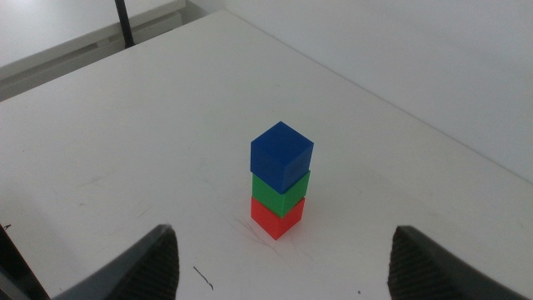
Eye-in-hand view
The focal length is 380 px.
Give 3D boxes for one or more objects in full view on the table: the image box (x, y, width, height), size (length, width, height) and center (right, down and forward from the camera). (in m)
- red cube: [251, 197, 54, 43]; [0.066, 0.037, 0.049]; [0.014, 0.094, 0.495] m

